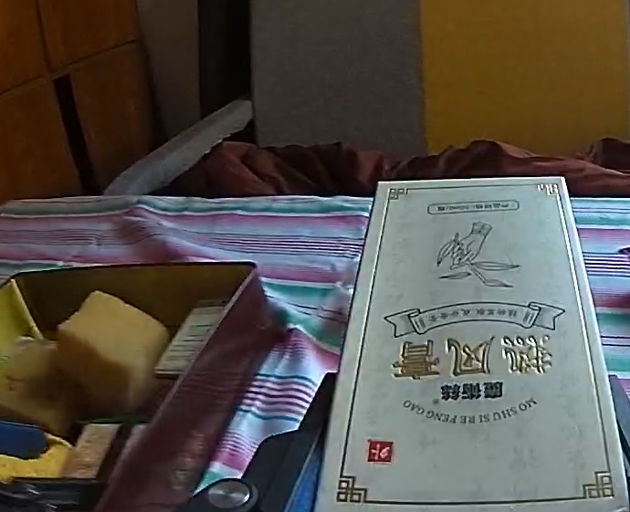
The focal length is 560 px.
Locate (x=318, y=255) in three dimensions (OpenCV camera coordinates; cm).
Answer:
(0.3, -0.1, 47.0)

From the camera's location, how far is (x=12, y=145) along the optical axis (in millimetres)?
1128

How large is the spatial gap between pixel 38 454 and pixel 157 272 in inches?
6.49

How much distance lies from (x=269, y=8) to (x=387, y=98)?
329 millimetres

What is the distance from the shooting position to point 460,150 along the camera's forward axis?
54.7 cm

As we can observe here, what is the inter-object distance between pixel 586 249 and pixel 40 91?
4.085ft

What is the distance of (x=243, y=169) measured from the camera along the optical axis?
69.5 cm

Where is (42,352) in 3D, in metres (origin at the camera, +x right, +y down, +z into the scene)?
(-0.196, 0.066, 0.360)

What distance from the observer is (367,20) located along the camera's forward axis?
1002mm

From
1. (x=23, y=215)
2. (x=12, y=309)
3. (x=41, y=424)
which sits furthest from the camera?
(x=23, y=215)

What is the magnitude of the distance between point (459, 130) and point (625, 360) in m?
0.770

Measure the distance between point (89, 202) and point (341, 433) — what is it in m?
0.743

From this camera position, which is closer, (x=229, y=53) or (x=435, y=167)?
(x=435, y=167)

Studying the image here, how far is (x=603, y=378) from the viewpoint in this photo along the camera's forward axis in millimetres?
88

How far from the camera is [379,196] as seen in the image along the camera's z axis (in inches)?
5.59

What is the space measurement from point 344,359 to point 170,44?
5.189 ft

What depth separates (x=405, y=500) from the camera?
0.083 metres

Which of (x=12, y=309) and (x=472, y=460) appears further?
(x=12, y=309)

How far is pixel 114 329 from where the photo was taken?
34.0 cm

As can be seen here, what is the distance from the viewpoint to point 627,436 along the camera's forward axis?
0.084 meters

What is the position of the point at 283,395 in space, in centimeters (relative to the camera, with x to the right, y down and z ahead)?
(-2.0, 7.9, 31.7)

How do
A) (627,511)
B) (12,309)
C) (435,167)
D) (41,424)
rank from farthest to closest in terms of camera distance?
(435,167) → (12,309) → (41,424) → (627,511)

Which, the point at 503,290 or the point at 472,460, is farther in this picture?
the point at 503,290
